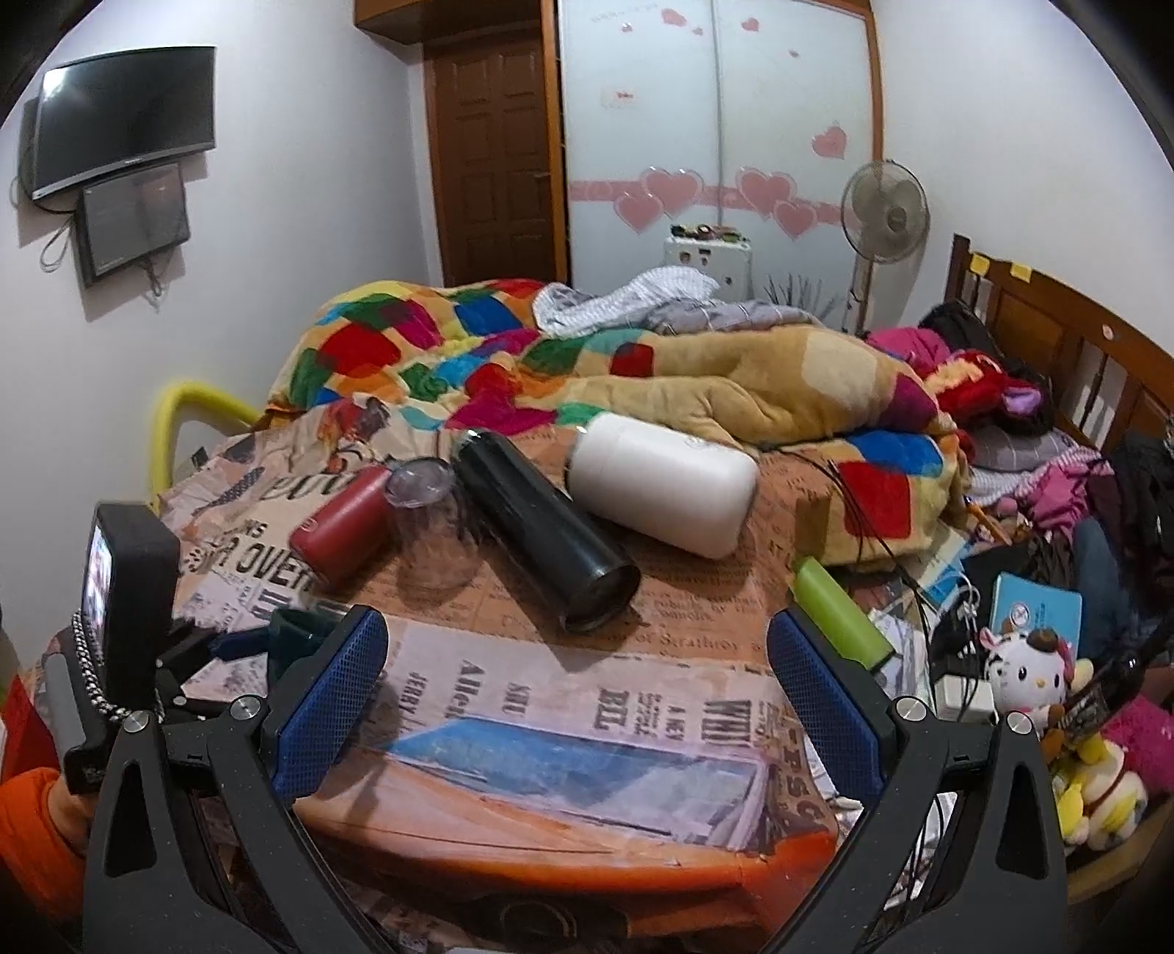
Tell me how long the white bottle at 658,481 is, end to end.
A. 13.7 cm B. 33.2 cm C. 8.8 cm D. 21.3 cm
A
What's the white bottle at 658,481's width?
A. 19.0 cm B. 12.2 cm C. 7.8 cm
C
What's the range from the camera to the red bottle at 348,528?
A. 32.5 cm B. 64.5 cm
A
